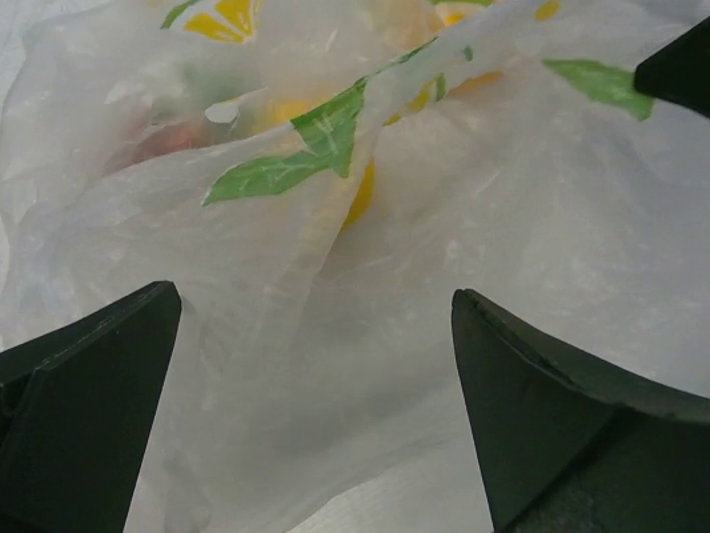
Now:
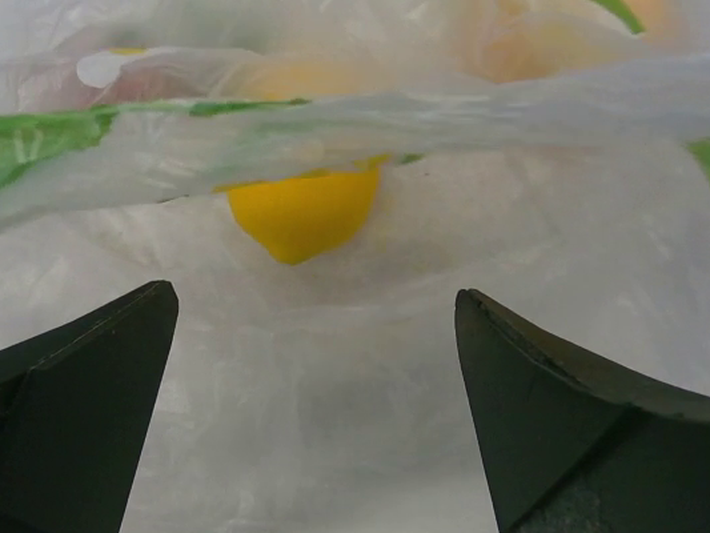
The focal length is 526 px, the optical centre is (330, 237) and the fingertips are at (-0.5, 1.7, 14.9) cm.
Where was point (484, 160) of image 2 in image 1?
[437, 126]
